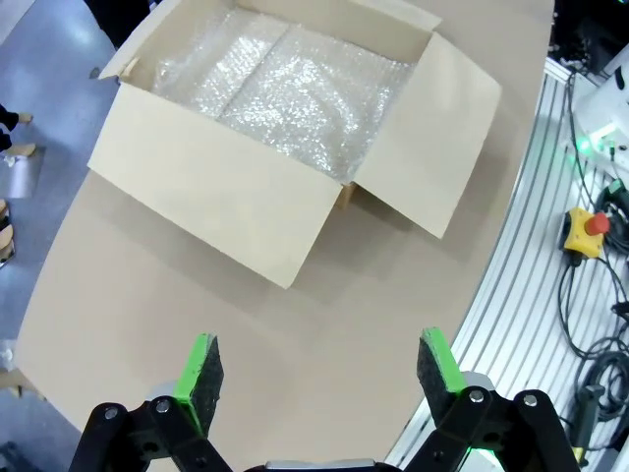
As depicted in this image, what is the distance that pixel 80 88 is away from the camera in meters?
1.600

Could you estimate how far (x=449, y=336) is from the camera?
43.2cm

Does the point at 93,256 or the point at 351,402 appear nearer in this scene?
the point at 351,402

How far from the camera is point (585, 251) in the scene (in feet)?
1.778

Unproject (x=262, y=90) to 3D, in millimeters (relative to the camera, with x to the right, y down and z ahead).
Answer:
(-76, -222, 493)

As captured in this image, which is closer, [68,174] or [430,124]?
[430,124]

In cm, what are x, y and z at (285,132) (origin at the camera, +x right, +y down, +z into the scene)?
(-4.0, -15.2, 48.0)

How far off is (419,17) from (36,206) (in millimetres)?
1926

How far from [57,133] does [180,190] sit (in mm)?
1801

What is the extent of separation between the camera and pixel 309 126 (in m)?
0.480

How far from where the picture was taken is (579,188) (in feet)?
2.002

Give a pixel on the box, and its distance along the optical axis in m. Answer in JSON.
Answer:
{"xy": [217, 192], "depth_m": 0.388}

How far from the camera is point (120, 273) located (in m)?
0.459

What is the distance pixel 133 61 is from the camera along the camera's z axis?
41.8cm

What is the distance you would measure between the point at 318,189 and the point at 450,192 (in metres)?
0.152

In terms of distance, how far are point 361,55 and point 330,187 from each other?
26.9 centimetres

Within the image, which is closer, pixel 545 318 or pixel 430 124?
pixel 430 124

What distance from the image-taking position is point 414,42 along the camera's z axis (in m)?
0.435
